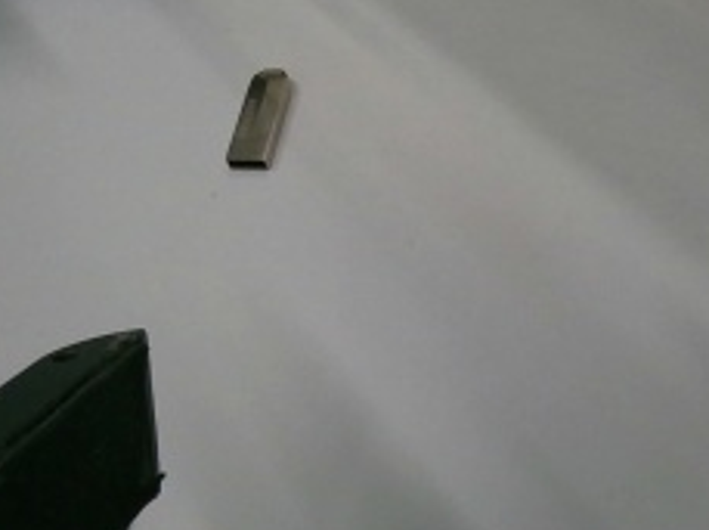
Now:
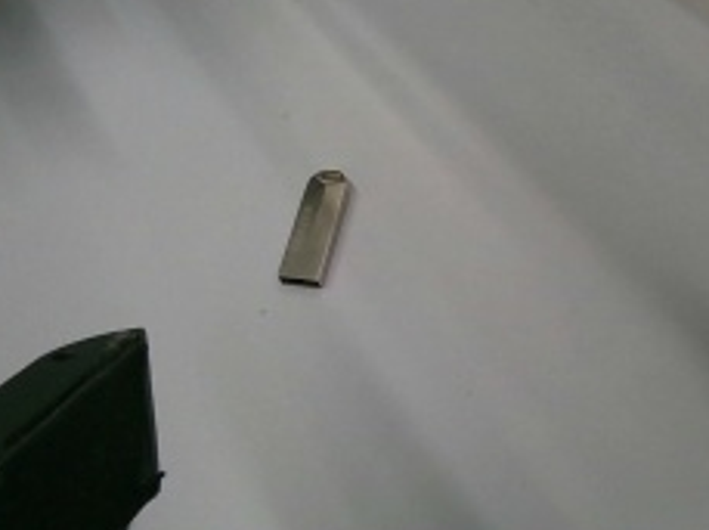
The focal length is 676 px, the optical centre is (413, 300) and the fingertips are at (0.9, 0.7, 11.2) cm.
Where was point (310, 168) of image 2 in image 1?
[253, 68]
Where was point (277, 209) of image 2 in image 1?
[223, 105]
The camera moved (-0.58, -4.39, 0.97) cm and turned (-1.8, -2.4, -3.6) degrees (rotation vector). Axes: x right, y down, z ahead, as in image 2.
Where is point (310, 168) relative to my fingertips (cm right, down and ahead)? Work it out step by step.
Match in image 1: (253, 68)
Lens distortion: small
With the camera's turn undone = (253, 68) rotated by (1.8, 2.4, 3.6) degrees = (296, 37)
Shift in y = 37 − 168 = -131 px
Pixels from centre = 37 − 300 = -263 px
Depth = (focal length × move down − pixels from centre × move ahead) / shift = (676 × (-4.39) − (-263) × 0.97) / (-131) = (-2967.64 − (-255.11)) / (-131) = -2712.53 / (-131) = 20.7 cm
Right of the camera = (x − centre x) × depth / focal length = (310 − 413) × 20.7 / 676 = -3.2 cm
Down from the camera = (y − centre y) × depth / focal length = (168 − 300) × 20.7 / 676 = -4.0 cm
Offset = (right, down, depth) − fingertips = (-3.2, -4.0, 20.7) − (0.9, 0.7, 11.2) = (-4.1, -4.7, 9.5) cm
Between the fingers? no
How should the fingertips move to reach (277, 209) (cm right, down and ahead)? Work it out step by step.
Match in image 1: (223, 105)
Lens distortion: small
With the camera's turn undone = (223, 105) rotated by (1.8, 2.4, 3.6) degrees = (265, 73)
Shift in y = 73 − 209 = -136 px
Pixels from centre = 73 − 300 = -227 px
Depth = (focal length × move down − pixels from centre × move ahead) / shift = (676 × (-4.39) − (-227) × 0.97) / (-136) = (-2967.64 − (-220.19)) / (-136) = -2747.45 / (-136) = 20.2 cm
Right of the camera = (x − centre x) × depth / focal length = (277 − 413) × 20.2 / 676 = -4.1 cm
Down from the camera = (y − centre y) × depth / focal length = (209 − 300) × 20.2 / 676 = -2.7 cm
Offset = (right, down, depth) − fingertips = (-4.1, -2.7, 20.2) − (0.9, 0.7, 11.2) = (-5.0, -3.4, 9.0) cm
Between the fingers? no
